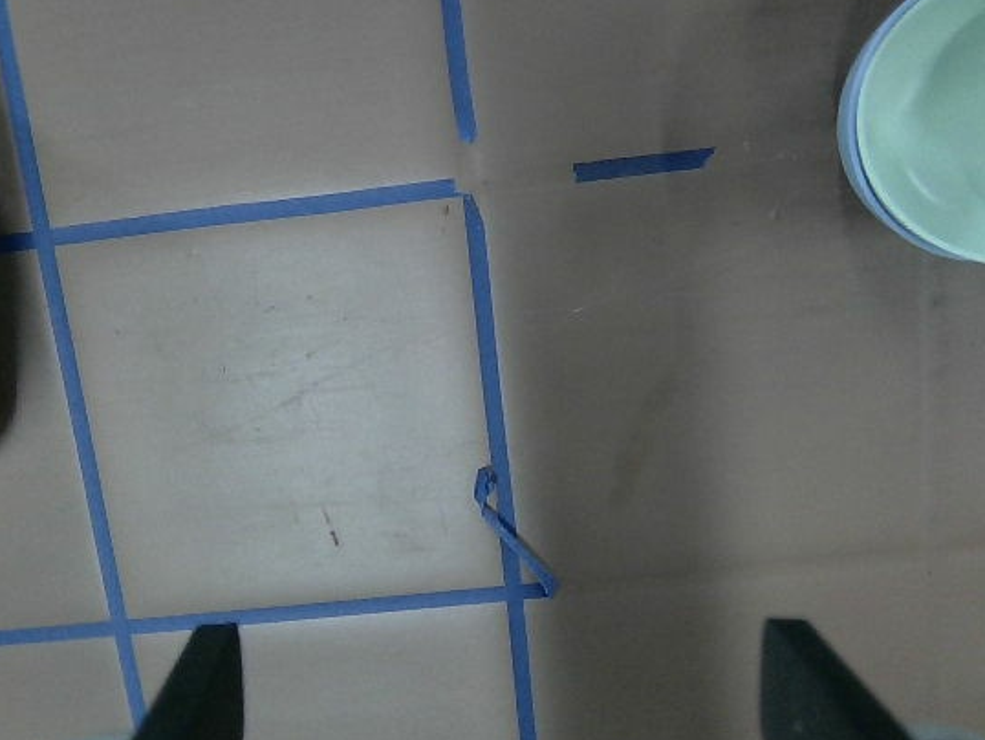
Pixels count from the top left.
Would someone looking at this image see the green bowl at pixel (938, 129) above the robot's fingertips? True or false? True.
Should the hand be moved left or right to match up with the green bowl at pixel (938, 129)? For the green bowl at pixel (938, 129), it's right.
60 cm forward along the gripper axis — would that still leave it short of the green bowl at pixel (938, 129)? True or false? False.
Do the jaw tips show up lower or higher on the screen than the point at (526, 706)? In the 2D image, the jaw tips appear higher than the point at (526, 706).
